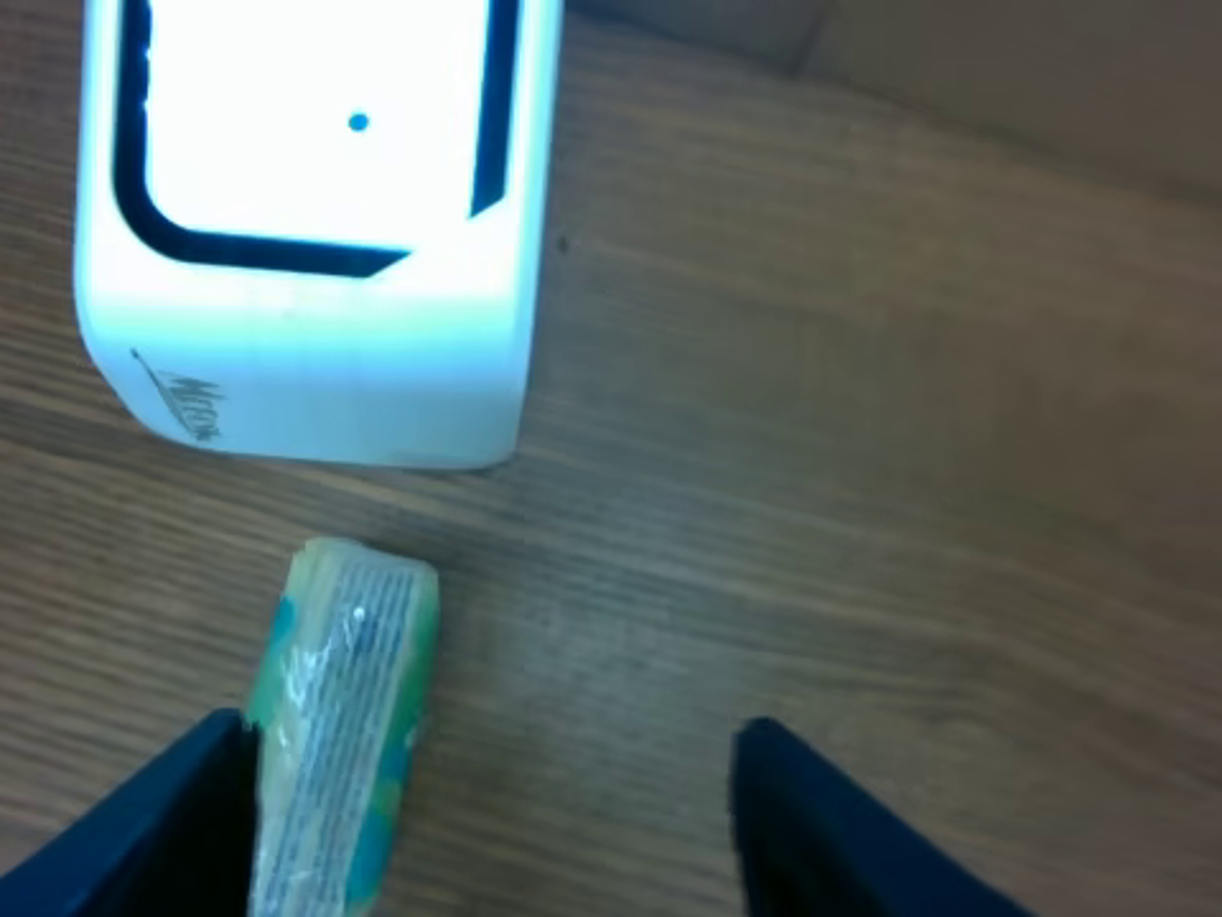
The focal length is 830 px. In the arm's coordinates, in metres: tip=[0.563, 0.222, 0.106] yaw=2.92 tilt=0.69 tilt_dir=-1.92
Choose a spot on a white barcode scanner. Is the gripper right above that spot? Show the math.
White barcode scanner: at (311, 161)
Going straight down, the gripper lands at: (473, 714)
Offset right in the image ≈ -0.035 m
Offset up in the image ≈ 0.100 m
Image right, in the arm's axes = (cos(yaw), sin(yaw)) = (cos(2.92), sin(2.92)) = (-0.976, 0.220)
Image up, in the arm's axes = (-sin(yaw), cos(yaw)) = (-0.220, -0.976)
Move = offset right · image right + offset up · image up = -0.035 · (-0.976, 0.220) + 0.100 · (-0.220, -0.976) = (0.012, -0.105) m
New position = tip + move = (0.563, 0.222) + (0.012, -0.105) = (0.575, 0.117) m
Length of the move = √(0.012² + (-0.105)²) = 0.106 m
Lined up (within 0.02 m)? 0.106 ≥ 0.02, so no
